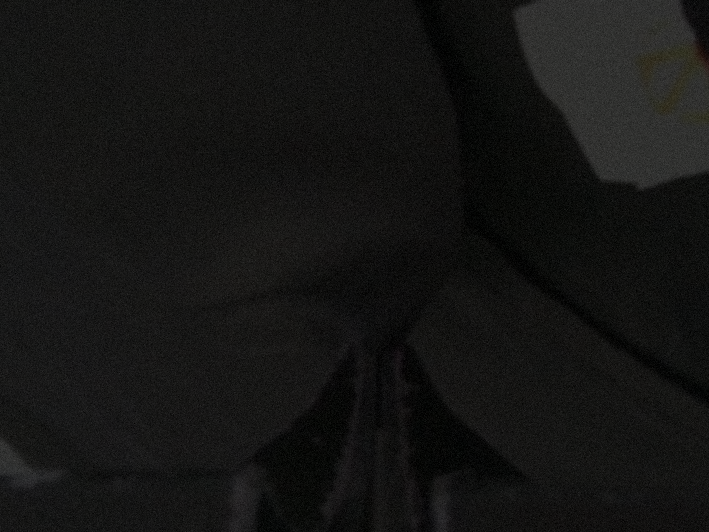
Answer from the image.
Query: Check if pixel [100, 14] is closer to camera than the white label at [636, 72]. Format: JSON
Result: {"result": false}
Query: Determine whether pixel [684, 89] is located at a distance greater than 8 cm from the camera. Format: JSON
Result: {"result": true}
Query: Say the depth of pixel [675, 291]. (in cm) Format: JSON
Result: {"result_cm": 14.2}
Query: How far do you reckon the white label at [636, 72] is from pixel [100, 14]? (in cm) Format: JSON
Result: {"result_cm": 11.7}
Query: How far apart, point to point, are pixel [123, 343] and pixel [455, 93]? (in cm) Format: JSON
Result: {"result_cm": 23.3}
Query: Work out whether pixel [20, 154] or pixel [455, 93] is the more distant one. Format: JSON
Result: {"result": "pixel [20, 154]"}
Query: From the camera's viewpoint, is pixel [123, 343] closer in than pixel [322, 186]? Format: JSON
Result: {"result": false}
